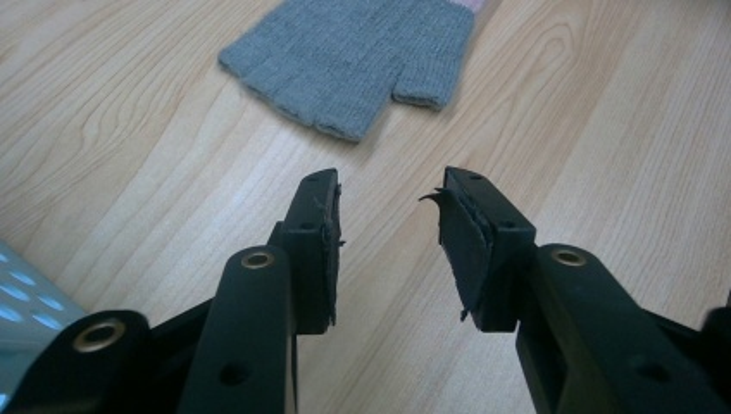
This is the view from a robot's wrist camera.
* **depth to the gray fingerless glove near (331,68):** 191 mm
